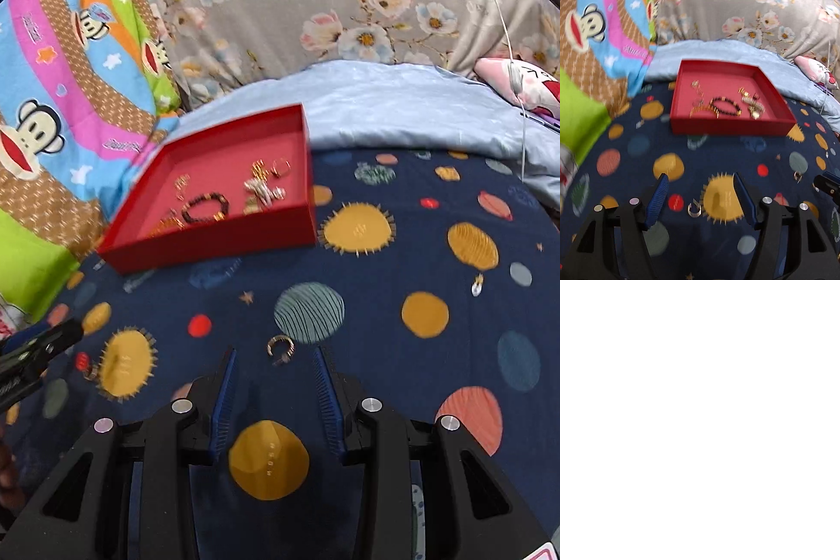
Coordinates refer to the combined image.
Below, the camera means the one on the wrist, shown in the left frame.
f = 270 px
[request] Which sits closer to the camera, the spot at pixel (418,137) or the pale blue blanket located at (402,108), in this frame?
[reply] In the depth comparison of the spot at pixel (418,137) and the pale blue blanket located at (402,108), the closer one is the spot at pixel (418,137).
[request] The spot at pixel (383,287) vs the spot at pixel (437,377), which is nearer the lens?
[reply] Of the spot at pixel (383,287) and the spot at pixel (437,377), the lower depth value goes to the spot at pixel (437,377).
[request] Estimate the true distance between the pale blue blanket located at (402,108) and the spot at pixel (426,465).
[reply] Taking depth into account, the pale blue blanket located at (402,108) and the spot at pixel (426,465) are 56.3 cm apart.
